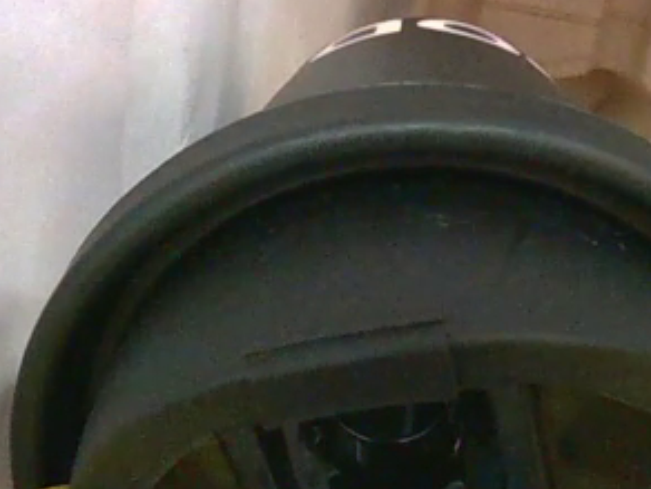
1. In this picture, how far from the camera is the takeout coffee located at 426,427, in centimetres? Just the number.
7.6
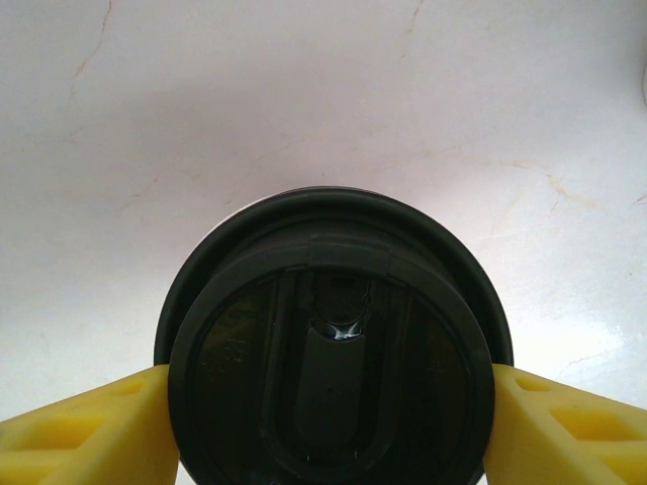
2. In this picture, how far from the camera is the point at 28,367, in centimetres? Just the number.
23.0
